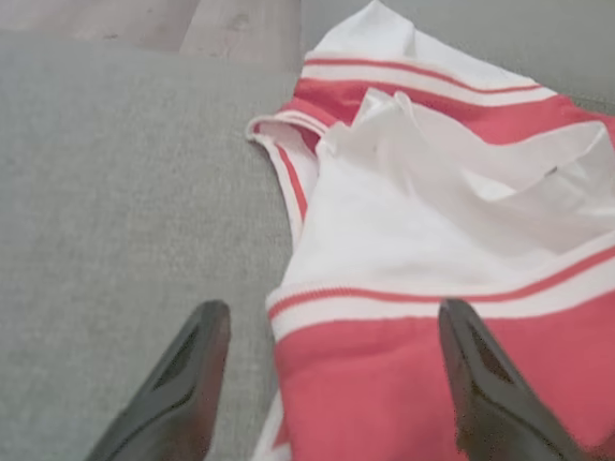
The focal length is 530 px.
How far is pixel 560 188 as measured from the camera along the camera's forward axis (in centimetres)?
17.1

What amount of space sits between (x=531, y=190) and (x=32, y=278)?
15.4cm

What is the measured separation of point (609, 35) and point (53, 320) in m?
0.61

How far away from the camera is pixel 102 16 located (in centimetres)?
128.7

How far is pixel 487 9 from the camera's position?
551 mm

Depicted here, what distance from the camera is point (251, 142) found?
22.5 centimetres

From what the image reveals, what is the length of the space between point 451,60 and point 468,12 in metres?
0.28

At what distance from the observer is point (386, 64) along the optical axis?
0.26 meters

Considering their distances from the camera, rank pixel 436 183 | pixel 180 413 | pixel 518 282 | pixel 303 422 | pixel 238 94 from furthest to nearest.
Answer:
pixel 238 94
pixel 436 183
pixel 518 282
pixel 303 422
pixel 180 413

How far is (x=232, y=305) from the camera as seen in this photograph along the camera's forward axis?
0.487 feet

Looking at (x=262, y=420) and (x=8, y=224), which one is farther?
(x=8, y=224)

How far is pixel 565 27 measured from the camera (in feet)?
1.80

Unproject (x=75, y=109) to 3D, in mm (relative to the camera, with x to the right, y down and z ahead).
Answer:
(-97, -50, 229)

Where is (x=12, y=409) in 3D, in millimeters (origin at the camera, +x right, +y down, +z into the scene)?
(-67, 40, 117)

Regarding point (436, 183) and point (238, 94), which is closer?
point (436, 183)

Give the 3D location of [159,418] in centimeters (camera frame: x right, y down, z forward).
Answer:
(-2.1, 2.7, 7.4)

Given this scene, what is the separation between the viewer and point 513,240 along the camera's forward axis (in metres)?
0.17

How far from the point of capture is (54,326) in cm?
13.6

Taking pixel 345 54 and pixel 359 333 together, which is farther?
pixel 345 54

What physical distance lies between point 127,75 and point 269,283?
0.16 m

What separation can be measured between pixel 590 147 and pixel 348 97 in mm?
113

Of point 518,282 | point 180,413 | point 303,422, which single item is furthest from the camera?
point 518,282

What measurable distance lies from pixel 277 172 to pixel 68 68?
0.13 meters
